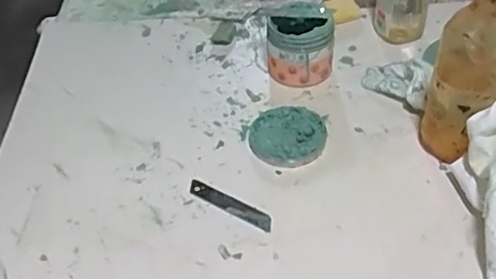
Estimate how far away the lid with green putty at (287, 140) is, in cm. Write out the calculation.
Opposite edges: (247, 136), (327, 136)
Actual span ≈ 8.7 cm
Span in pixels = 327 - 247 = 80 px
Focal length ≈ 580 px
Depth = focal length × actual span / span in pixels = 580 × 8.7 / 80 = 63.1 cm
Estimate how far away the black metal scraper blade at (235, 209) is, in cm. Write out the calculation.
Opposite edges: (191, 184), (270, 225)
Actual span ≈ 8.8 cm
Span in pixels = √((270 - 191)² + (225 - 184)²) = 89 px
Depth = focal length × actual span / span in pixels = 580 × 8.8 / 89 = 57.3 cm
